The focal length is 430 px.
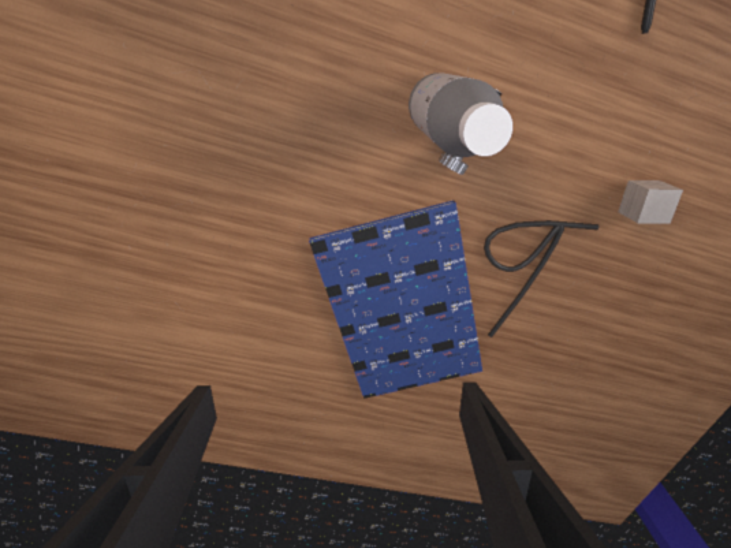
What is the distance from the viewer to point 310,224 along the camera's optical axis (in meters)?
0.46

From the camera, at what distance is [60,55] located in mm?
378

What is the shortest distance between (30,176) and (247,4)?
27.0 centimetres

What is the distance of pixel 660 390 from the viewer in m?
0.59

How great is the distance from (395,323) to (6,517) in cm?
214.6

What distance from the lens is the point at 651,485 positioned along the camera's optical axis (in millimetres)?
692

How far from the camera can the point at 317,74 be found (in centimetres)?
39.5

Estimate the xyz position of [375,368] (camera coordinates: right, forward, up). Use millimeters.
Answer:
(12, 540, -120)

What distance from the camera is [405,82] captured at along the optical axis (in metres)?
0.40

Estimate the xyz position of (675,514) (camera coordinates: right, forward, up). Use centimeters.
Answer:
(102.1, 138.1, -79.3)

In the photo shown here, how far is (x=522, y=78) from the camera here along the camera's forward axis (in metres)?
0.41

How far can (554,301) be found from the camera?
519mm

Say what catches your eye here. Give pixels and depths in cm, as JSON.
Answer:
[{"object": "bottle", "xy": [458, 115], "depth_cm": 28.2}, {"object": "cube", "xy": [649, 201], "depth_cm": 42.9}, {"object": "book", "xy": [402, 298], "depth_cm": 49.5}, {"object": "plug", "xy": [651, 0], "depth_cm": 37.5}]

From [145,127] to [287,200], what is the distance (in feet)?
0.48

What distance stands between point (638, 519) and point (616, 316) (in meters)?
2.03
